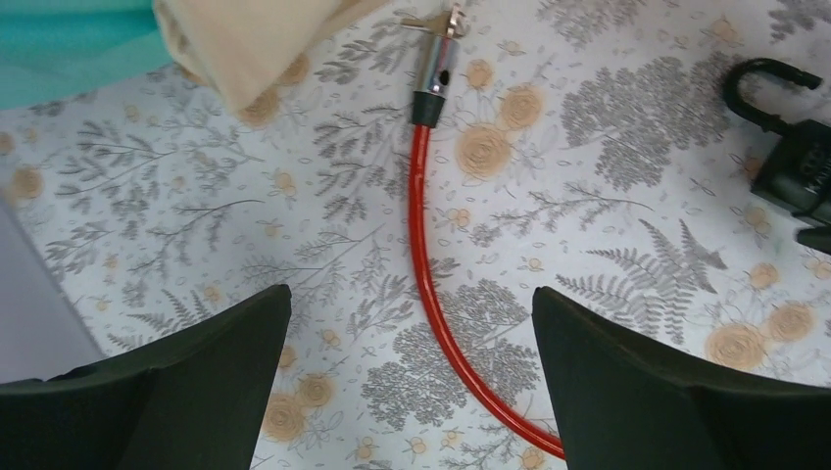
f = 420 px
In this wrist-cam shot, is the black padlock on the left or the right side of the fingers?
right
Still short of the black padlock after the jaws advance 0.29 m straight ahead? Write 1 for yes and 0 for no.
0
